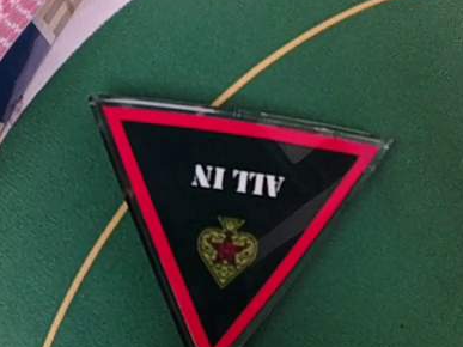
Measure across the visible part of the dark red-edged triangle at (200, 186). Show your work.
Real span ≈ 5.5 cm
Edge pixels: (92, 105), (300, 260)
Span in the image = √((300 − 92)² + (260 − 105)²) = 259 px
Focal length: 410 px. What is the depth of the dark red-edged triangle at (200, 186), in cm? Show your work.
Depth = focal length × real span ÷ span in the image = 410 × 5.5 ÷ 259 = 8.7 cm
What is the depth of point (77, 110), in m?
0.10
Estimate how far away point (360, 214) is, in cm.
9.4
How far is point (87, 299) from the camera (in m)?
0.10
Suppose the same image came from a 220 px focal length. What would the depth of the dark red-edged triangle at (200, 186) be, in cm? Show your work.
Depth = focal length × real span ÷ span in the image = 220 × 5.5 ÷ 259 = 4.7 cm
